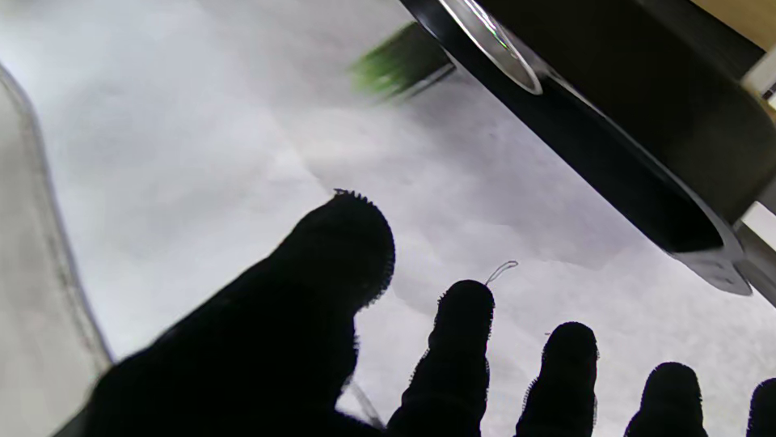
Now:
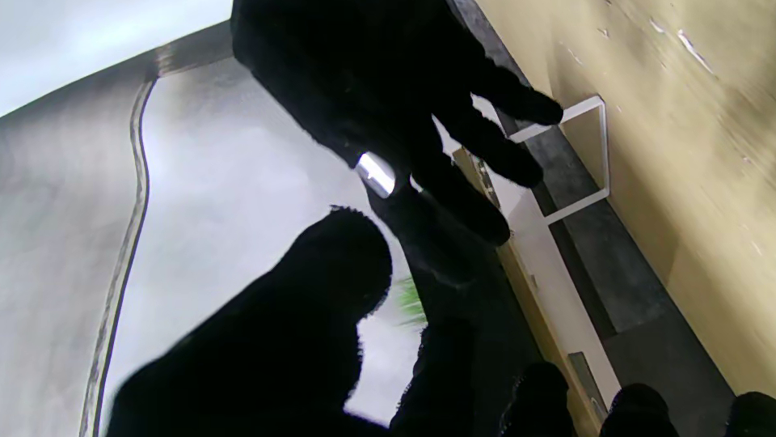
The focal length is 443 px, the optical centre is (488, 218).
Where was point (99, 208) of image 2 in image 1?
out of view
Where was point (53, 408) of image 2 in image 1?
[42, 330]
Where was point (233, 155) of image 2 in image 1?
[104, 24]
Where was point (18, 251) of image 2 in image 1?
out of view
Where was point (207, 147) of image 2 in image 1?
[70, 28]
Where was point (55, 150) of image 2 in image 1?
out of view
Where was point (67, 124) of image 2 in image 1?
out of view
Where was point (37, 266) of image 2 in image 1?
out of view
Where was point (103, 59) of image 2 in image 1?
out of view
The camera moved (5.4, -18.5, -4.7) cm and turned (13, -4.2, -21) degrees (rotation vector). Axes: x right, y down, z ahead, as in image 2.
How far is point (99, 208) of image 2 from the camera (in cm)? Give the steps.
Same point in image 1: out of view, so can't triangulate
Estimated depth ≈ 72.2 cm
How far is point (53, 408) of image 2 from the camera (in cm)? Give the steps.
Same point in image 1: (42, 330)
Lens distortion: too large to triangulate
Estimated depth ≈ 54.7 cm
